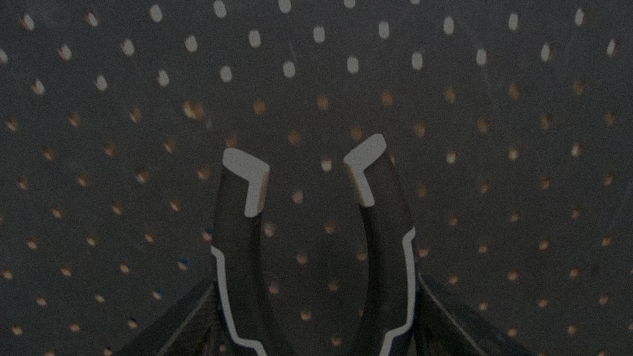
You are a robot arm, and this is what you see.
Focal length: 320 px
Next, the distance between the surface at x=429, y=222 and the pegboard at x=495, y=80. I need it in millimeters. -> 65
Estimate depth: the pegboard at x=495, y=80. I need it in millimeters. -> 133
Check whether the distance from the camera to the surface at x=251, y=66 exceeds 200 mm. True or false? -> False.
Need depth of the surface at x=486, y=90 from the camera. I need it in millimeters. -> 134
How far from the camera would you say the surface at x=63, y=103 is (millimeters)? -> 133
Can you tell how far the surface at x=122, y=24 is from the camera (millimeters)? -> 130
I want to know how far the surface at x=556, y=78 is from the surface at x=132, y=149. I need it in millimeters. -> 180
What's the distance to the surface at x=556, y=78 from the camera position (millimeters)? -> 133
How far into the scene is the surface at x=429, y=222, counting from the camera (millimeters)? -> 138
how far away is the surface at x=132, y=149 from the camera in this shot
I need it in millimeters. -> 134
